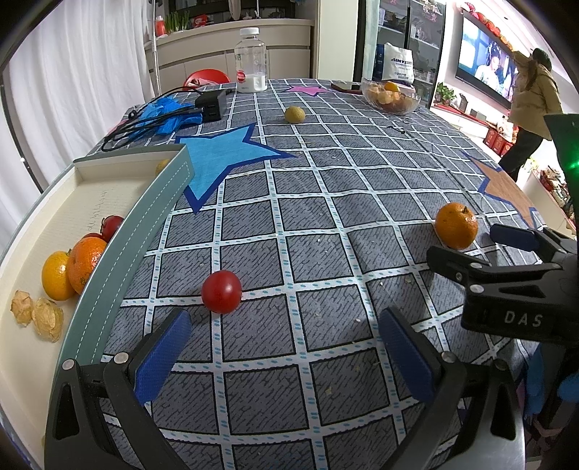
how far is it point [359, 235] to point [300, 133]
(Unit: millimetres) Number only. 169
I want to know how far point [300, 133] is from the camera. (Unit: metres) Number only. 0.246
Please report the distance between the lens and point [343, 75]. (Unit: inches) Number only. 44.6
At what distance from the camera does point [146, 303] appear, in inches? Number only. 4.5
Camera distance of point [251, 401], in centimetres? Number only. 8.5
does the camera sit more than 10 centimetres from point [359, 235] Yes
